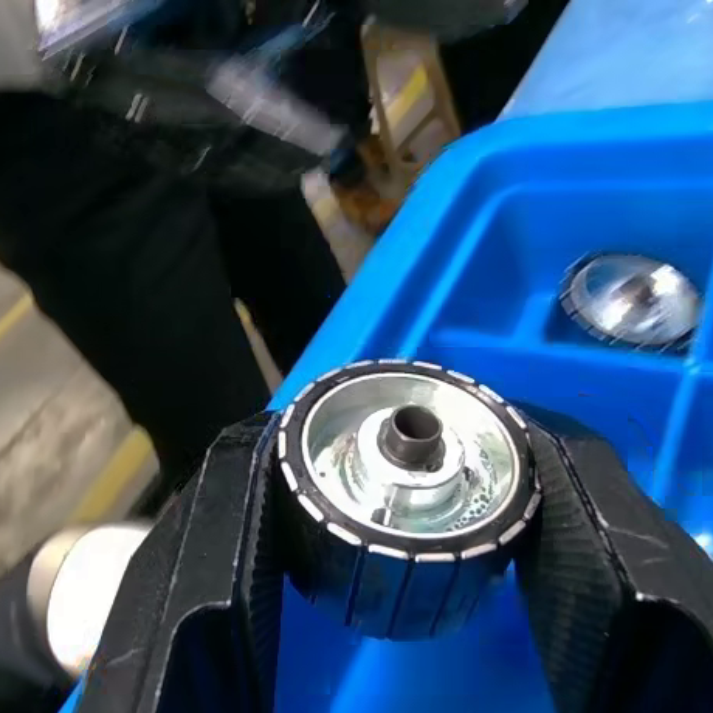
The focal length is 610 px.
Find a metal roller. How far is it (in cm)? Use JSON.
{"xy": [408, 464], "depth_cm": 7.5}
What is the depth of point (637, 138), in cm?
15.1
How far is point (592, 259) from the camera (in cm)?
16.8
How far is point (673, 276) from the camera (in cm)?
15.7
